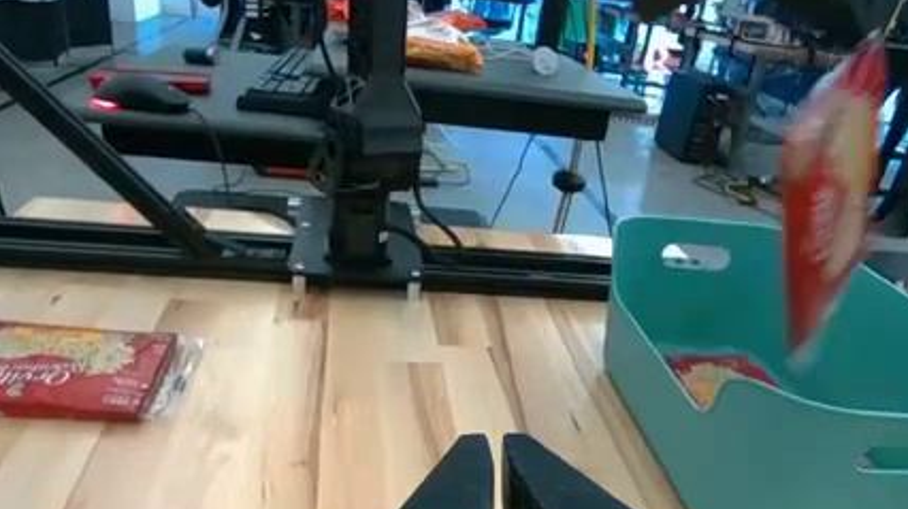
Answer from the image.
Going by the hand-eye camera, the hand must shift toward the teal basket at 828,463 down.
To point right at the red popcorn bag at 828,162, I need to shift 0.18 m to the right and 0.02 m up.
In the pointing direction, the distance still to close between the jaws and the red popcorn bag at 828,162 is 0.25 m.
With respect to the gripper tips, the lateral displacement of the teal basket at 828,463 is 0.19 m to the right.
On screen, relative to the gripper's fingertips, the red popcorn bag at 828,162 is higher.
